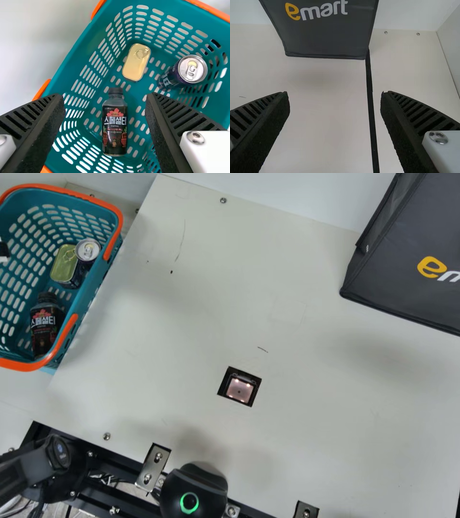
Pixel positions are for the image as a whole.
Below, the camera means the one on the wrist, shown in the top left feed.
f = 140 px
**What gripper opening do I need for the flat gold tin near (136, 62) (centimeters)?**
About 5.5 centimeters

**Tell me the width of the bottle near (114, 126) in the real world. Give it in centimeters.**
About 6.0 centimeters

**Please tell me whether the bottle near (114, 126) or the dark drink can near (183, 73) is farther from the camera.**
The bottle

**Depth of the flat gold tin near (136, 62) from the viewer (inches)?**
About 14.8 inches

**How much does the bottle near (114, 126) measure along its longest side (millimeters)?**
About 161 millimeters

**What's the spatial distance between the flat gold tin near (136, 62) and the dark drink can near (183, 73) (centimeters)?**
About 13.9 centimeters

